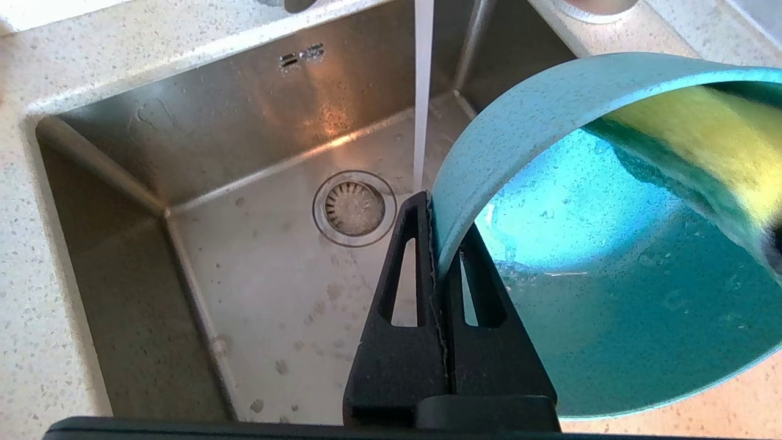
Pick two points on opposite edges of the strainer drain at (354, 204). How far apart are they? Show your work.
Actual size ≈ 11.3 cm
Endpoints: (354, 170), (354, 246)
Apparent size = 246 − 170 = 76 px
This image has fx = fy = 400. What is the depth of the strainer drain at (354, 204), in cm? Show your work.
Depth = focal length × actual size / apparent size = 400 × 11.3 / 76 = 59.5 cm
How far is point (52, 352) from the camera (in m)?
0.275
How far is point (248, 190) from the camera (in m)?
0.556
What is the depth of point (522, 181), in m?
0.152
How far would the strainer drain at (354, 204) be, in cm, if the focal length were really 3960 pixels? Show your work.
Depth = focal length × actual size / apparent size = 3960 × 11.3 / 76 = 588.8 cm
